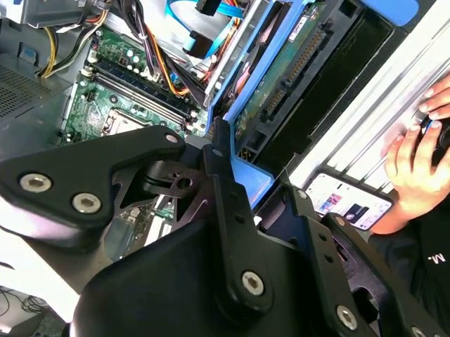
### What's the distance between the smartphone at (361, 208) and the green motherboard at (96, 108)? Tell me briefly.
462 millimetres

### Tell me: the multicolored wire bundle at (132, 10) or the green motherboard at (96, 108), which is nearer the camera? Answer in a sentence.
It looks like the multicolored wire bundle is nearer.

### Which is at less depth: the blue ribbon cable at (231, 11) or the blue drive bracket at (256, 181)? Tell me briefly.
Should be the blue drive bracket.

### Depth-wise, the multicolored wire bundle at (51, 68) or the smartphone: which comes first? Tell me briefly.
Looks like the multicolored wire bundle.

